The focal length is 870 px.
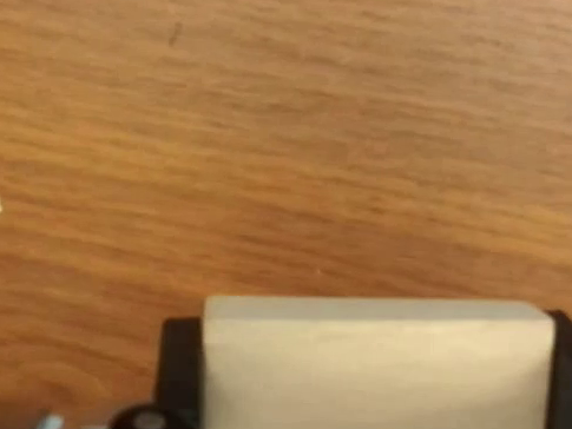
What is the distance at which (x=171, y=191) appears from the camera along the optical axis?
0.21 m

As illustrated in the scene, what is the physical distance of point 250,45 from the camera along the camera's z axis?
0.21m

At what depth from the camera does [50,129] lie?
0.694 ft

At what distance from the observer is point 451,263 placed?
0.21 metres

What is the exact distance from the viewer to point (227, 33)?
21.1 centimetres

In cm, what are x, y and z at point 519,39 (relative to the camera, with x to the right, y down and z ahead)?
(5.5, -4.1, 21.2)

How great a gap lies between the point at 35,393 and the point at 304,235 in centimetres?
7.9

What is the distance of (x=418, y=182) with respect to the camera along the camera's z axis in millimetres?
214

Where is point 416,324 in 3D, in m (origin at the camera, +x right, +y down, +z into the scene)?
(0.024, 0.021, 0.162)

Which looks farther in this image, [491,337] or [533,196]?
[533,196]

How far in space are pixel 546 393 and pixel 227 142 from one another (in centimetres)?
9.6

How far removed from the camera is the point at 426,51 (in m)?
0.21

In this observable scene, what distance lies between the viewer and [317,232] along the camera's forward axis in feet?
0.70

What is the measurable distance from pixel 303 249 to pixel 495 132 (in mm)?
54

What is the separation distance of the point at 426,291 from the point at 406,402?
0.05 metres

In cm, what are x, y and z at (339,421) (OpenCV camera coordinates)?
(1.0, 4.0, 16.7)

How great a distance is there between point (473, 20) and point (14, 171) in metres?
0.12

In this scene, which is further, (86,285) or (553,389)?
(86,285)

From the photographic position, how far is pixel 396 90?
0.697ft

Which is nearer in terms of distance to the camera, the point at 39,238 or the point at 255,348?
the point at 255,348

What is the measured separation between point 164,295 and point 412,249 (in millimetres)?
62
